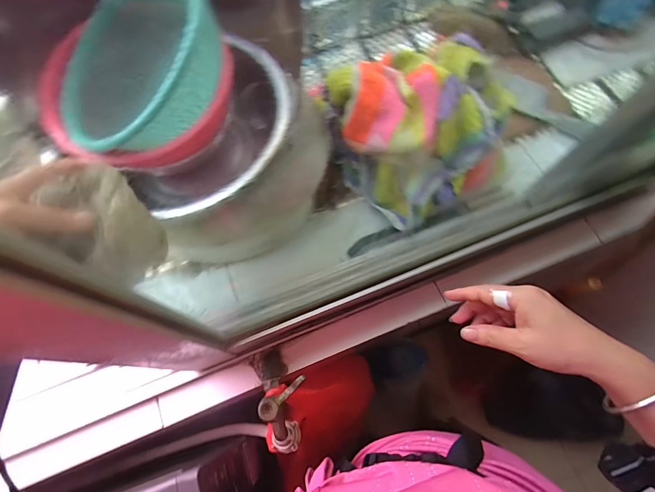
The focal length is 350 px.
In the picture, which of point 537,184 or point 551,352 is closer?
point 551,352

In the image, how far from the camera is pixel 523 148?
0.714 metres

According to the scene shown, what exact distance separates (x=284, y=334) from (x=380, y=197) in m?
0.276

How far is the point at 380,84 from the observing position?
0.537 meters

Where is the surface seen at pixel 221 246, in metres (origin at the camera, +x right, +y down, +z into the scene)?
(-0.168, 0.000, 0.562)

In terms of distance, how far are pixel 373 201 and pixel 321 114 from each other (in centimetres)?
16.9

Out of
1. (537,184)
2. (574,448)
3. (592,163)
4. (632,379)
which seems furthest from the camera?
(574,448)

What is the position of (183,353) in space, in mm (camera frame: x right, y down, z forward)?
(-145, 109, 358)

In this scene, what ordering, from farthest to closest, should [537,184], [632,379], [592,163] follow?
[537,184], [592,163], [632,379]

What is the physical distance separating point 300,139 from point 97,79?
0.958 feet

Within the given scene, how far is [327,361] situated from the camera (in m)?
0.710

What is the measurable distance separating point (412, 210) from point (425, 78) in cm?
19.9

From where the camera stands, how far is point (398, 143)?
0.539 meters

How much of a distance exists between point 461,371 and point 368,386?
0.721m

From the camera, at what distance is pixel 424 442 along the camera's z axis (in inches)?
15.38

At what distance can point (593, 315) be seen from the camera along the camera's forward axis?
1.056 m

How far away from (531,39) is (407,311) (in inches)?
24.68

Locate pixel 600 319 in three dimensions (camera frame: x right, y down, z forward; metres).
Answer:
(0.806, 0.217, 1.045)

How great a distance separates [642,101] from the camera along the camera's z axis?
0.403 m

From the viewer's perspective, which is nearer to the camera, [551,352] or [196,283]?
[551,352]

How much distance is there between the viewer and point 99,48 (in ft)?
1.573

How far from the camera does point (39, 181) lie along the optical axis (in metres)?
0.332

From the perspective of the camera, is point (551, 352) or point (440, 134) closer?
point (551, 352)
